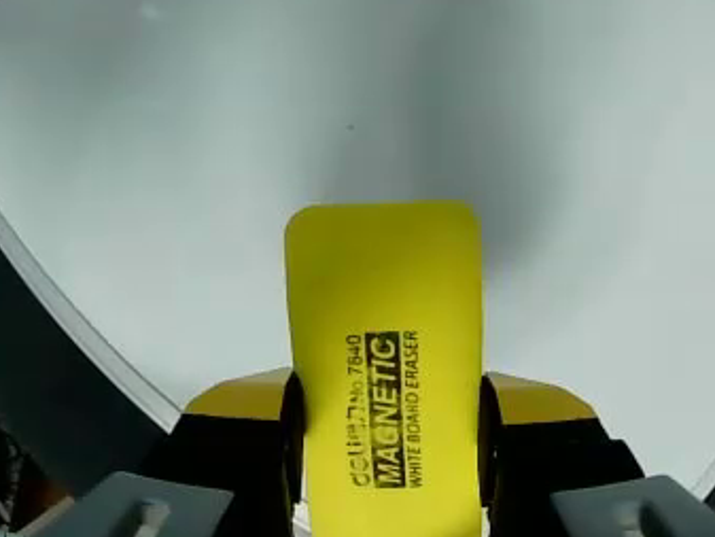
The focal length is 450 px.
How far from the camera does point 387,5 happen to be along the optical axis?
0.571ft

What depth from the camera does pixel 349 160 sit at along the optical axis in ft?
0.602

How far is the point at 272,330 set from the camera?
0.641 feet

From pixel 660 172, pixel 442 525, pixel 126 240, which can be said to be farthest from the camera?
pixel 126 240

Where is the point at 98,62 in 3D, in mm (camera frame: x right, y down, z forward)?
(-144, -103, 195)

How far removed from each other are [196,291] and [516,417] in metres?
0.158

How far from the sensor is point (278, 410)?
0.285ft

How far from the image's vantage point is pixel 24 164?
207mm

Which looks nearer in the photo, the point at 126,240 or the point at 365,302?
the point at 365,302

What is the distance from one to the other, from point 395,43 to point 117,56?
14.7 cm

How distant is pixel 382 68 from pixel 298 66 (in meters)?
0.038

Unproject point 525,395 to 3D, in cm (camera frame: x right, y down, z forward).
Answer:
(3.5, 2.8, 8.8)

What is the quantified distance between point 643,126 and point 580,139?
0.114ft

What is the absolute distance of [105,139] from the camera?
198 millimetres

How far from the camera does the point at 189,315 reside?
0.200 m

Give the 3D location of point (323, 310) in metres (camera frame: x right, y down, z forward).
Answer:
(-0.008, 0.010, 0.104)

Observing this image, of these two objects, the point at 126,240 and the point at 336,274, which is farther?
the point at 126,240

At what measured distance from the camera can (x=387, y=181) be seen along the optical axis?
18.3 cm

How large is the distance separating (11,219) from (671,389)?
1.224 feet

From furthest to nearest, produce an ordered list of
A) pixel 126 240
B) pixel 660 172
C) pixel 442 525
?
pixel 126 240 > pixel 660 172 > pixel 442 525

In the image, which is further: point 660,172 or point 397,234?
point 660,172

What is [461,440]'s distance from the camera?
100 millimetres

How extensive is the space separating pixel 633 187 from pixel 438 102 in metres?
0.096
